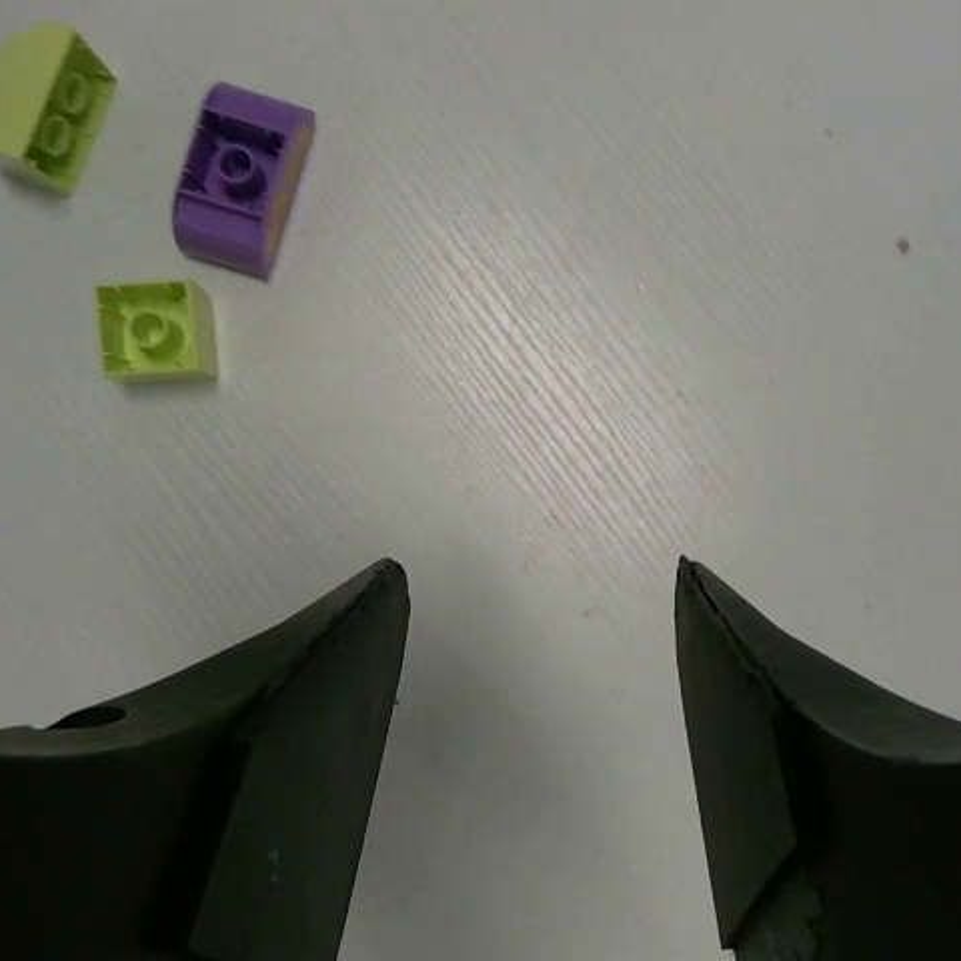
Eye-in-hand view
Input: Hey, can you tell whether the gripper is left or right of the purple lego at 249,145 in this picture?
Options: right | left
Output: right
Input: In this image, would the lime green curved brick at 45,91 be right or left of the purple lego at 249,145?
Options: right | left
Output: left
